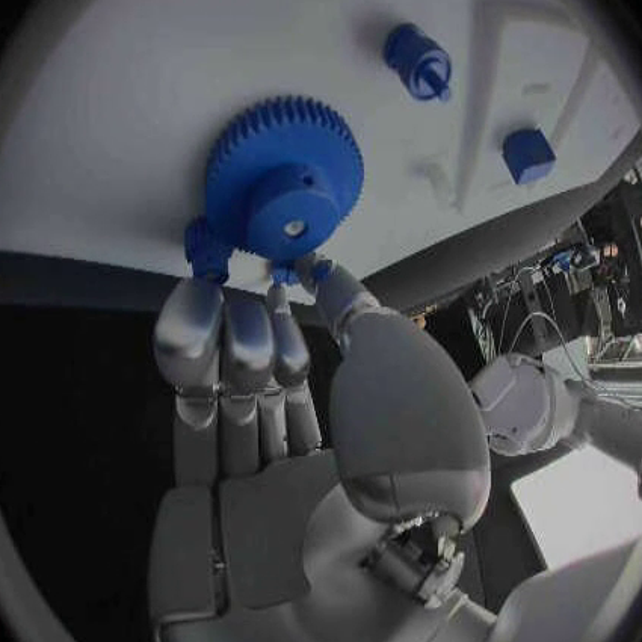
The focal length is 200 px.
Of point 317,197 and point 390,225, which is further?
point 390,225

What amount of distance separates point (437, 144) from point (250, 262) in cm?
12.4

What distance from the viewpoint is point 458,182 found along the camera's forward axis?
0.333ft

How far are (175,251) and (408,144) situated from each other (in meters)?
0.123

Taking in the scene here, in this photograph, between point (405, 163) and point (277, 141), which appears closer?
point (277, 141)

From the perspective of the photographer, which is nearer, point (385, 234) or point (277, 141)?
point (277, 141)

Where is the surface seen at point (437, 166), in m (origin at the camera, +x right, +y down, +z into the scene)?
(0.063, -0.069, 0.090)

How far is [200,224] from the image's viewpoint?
78 millimetres

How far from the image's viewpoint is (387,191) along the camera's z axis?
0.106 metres

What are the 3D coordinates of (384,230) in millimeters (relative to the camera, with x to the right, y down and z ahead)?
(48, -55, 146)

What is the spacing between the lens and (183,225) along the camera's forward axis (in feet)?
0.261

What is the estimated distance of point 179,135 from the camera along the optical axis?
47 mm

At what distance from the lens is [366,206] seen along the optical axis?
115 millimetres

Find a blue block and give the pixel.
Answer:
[527,154]

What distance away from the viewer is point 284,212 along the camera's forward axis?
65 millimetres

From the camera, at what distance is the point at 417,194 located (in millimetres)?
113

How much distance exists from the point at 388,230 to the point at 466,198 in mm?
61
